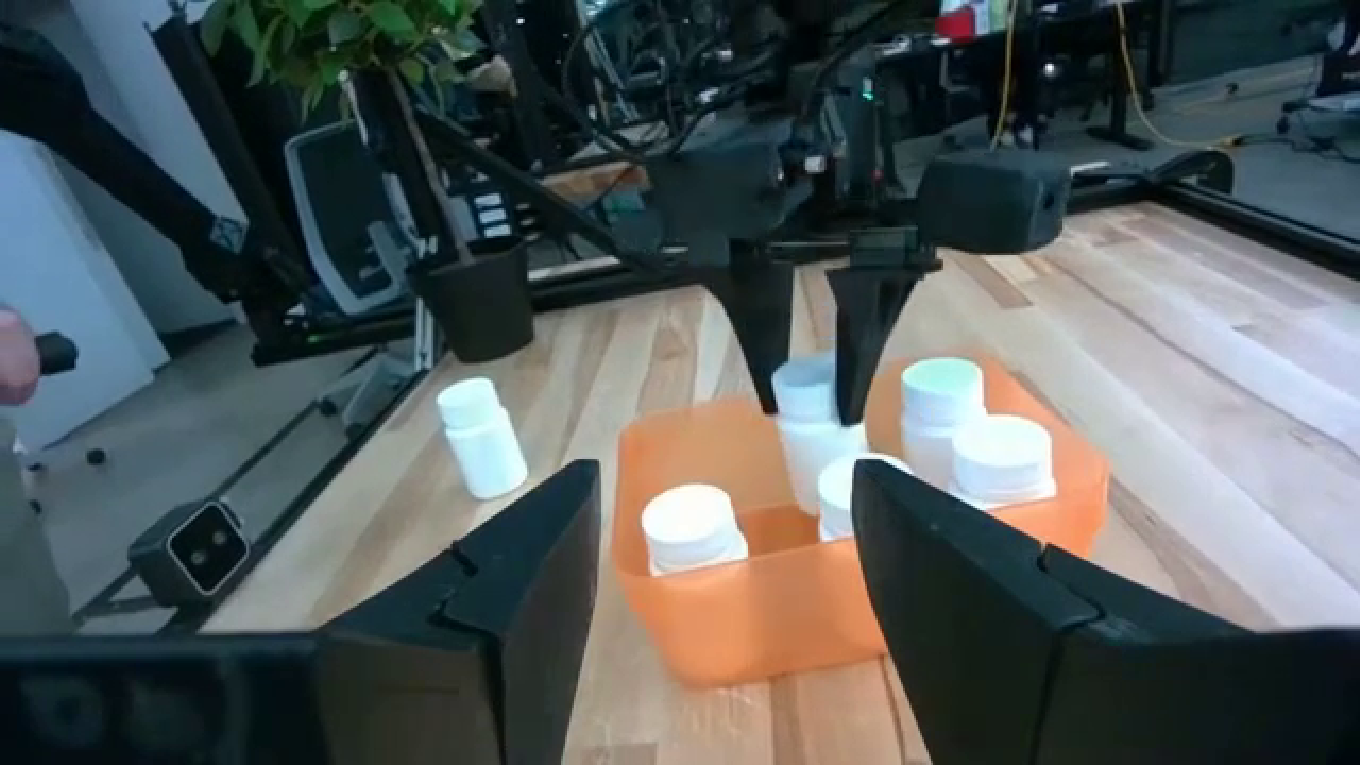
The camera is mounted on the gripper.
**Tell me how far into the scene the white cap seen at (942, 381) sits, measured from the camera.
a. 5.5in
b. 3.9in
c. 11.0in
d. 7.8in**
c

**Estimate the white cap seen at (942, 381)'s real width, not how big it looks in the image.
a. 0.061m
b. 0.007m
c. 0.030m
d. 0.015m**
c

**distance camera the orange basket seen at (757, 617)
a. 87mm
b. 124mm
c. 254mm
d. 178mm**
c

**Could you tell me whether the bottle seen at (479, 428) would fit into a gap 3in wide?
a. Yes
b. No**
a

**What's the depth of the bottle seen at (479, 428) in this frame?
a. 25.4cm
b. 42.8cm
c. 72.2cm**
b

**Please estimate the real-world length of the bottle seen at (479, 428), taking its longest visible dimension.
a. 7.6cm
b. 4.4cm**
a

